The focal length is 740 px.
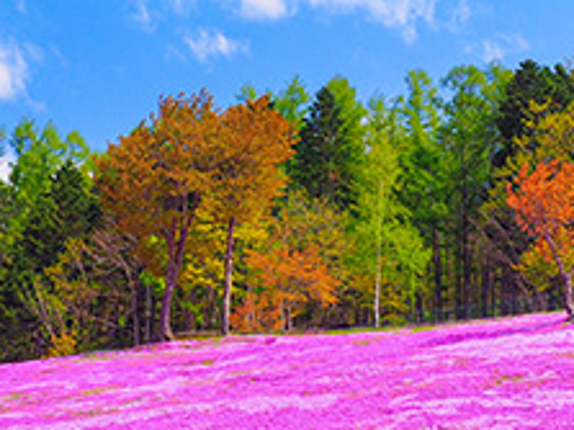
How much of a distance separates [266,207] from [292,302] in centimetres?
889

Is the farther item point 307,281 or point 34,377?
point 307,281

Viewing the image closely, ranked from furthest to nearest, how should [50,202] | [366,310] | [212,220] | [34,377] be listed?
[366,310], [50,202], [212,220], [34,377]

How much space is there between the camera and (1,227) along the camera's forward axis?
59067mm

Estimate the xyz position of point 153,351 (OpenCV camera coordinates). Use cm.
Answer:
(-538, 539, 3129)

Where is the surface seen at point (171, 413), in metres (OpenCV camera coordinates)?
(-2.53, 4.29, 17.18)

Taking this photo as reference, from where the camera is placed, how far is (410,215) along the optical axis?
53.9 meters

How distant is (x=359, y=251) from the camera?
4902 centimetres

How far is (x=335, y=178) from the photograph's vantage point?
56.8 metres

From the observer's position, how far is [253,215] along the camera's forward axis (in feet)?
117

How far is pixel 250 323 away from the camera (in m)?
44.1

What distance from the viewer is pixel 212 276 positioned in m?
43.4

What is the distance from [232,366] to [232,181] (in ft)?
39.8

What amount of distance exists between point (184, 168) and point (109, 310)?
18595 millimetres

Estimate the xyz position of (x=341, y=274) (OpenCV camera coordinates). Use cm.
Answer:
(336, 344, 4557)

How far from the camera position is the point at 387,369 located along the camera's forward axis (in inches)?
766

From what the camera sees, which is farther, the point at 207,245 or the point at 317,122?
the point at 317,122

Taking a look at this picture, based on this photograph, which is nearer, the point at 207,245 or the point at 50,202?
the point at 207,245

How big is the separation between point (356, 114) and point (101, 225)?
78.7 feet

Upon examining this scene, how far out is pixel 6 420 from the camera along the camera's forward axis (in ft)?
62.0

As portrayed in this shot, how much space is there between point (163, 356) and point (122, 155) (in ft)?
35.3

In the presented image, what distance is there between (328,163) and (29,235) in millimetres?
22268

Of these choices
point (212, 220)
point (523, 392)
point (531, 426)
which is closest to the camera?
point (531, 426)
